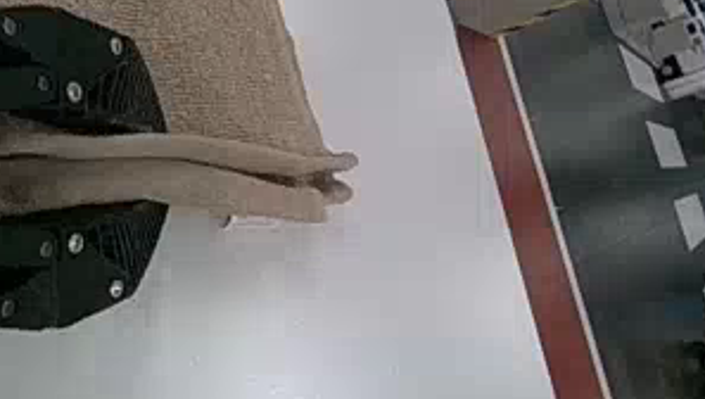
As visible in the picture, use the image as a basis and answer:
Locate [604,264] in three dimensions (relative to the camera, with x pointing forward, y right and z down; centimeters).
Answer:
(335.3, 160.5, 41.2)

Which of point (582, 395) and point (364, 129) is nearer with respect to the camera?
point (364, 129)

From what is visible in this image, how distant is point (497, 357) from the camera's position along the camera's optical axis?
14.67 inches

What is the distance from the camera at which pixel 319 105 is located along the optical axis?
293mm

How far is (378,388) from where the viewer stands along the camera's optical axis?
0.925 ft

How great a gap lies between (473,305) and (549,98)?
343.0cm

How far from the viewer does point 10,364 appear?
0.16 metres

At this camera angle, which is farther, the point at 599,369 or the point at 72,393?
the point at 599,369

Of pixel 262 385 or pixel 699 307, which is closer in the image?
pixel 262 385

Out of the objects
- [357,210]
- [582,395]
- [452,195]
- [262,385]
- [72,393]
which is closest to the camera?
[72,393]

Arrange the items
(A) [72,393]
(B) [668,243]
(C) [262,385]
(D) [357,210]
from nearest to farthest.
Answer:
(A) [72,393]
(C) [262,385]
(D) [357,210]
(B) [668,243]

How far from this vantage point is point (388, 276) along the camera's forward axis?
307 millimetres

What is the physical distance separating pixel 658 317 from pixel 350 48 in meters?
4.41

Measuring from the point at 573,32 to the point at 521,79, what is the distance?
1714mm

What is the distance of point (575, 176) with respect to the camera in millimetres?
3408

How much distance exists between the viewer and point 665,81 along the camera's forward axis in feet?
25.04

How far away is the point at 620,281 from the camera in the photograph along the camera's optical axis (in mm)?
3534

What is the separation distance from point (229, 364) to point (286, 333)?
33 mm

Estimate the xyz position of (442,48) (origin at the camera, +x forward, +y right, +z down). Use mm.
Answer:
(428, 76, -127)

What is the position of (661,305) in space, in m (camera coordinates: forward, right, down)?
(4.099, 2.395, 0.815)

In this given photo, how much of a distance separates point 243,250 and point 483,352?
0.20m

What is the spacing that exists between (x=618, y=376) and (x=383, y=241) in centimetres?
325.9

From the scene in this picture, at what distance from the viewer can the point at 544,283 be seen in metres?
2.71
